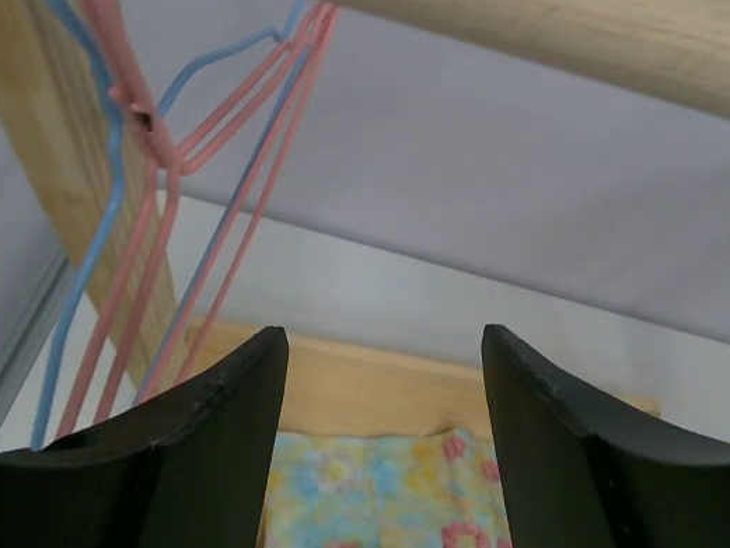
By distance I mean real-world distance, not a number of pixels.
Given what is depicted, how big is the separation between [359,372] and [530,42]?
554 millimetres

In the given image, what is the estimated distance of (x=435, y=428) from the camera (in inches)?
24.94

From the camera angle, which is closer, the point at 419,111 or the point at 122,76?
the point at 122,76

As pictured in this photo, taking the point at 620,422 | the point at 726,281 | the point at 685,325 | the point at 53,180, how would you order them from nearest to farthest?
the point at 620,422, the point at 53,180, the point at 726,281, the point at 685,325

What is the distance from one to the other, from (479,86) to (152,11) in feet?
1.019

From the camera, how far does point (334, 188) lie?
663mm

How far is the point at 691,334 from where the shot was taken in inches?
31.21

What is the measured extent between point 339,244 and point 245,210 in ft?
0.431

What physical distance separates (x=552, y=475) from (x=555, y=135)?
0.499m

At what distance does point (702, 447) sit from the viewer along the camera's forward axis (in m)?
0.065

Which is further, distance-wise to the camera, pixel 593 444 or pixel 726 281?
pixel 726 281

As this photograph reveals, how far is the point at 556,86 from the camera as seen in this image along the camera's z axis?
1.570 feet

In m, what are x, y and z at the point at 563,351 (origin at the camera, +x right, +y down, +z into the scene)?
(0.270, 0.104, 0.731)

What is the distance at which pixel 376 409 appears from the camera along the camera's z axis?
0.630 m

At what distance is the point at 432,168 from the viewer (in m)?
0.600

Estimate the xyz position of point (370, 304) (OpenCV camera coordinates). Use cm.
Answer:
(0.6, 3.8, 70.2)

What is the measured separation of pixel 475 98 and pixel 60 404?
20.53 inches

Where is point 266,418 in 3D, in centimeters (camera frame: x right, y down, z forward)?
(-2.2, 3.2, 12.2)

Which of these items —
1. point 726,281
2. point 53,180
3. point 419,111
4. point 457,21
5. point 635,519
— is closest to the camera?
point 635,519

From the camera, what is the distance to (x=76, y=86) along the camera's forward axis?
136 mm

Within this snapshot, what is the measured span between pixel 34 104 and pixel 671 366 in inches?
32.71

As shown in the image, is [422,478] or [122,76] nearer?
[122,76]

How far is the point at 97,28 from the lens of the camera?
0.367ft
